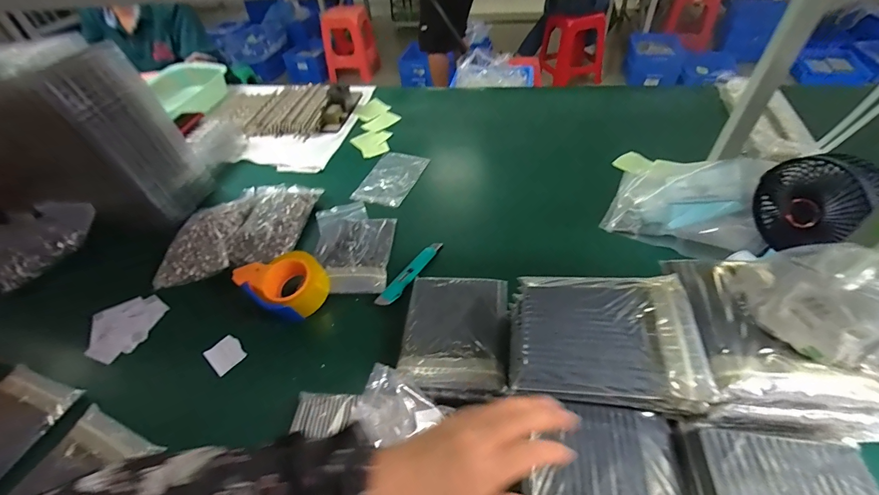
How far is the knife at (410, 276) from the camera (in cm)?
66.3
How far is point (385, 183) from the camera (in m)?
0.87
